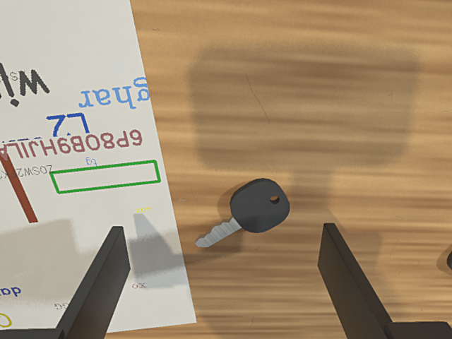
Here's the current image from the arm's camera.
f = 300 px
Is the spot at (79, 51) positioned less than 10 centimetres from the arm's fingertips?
Yes

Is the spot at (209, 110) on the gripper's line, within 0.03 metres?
No

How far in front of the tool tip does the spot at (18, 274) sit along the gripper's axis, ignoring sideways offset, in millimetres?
About 14 millimetres

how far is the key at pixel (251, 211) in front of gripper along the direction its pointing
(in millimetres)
About 14 millimetres

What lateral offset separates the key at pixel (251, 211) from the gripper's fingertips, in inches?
0.4 inches right

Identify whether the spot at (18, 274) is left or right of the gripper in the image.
Left

